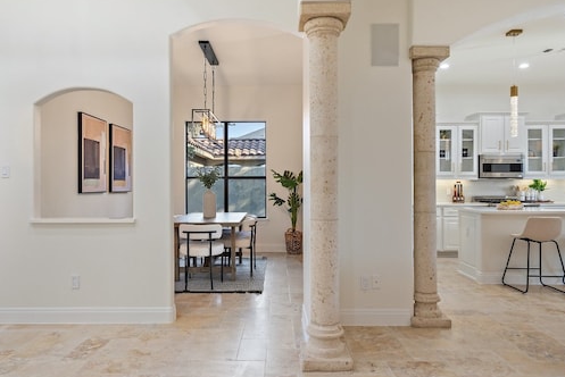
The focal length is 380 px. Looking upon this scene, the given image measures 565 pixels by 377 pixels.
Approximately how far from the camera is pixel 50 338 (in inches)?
123

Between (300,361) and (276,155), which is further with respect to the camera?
(276,155)

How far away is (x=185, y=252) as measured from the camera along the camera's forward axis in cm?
456

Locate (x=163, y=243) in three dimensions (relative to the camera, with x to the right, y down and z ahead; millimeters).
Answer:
(-1107, 508, 3526)

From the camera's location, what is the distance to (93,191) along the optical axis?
5.87m

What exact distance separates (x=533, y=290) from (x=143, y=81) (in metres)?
4.96

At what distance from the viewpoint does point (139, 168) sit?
3.50 metres

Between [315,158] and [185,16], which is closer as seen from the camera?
[315,158]

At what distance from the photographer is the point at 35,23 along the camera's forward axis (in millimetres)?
3482

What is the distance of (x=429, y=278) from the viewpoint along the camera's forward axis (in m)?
3.46

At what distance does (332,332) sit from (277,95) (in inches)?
205

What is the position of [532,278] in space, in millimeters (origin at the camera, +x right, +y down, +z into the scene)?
(3187, 1151, 4999)

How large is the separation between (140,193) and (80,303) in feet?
3.80

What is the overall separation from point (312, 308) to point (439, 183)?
5353 millimetres

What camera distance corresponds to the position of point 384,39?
11.4 ft

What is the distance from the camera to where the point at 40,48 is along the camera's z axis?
348cm

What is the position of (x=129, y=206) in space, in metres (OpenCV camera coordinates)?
(-2.98, 0.34, 7.35)

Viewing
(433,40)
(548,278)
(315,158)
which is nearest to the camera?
(315,158)

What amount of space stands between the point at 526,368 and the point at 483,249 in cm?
247

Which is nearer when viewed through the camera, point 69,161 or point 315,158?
point 315,158

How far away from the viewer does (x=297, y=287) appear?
4660mm

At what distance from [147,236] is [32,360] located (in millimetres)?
1240

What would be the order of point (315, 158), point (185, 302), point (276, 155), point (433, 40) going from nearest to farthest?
point (315, 158), point (433, 40), point (185, 302), point (276, 155)
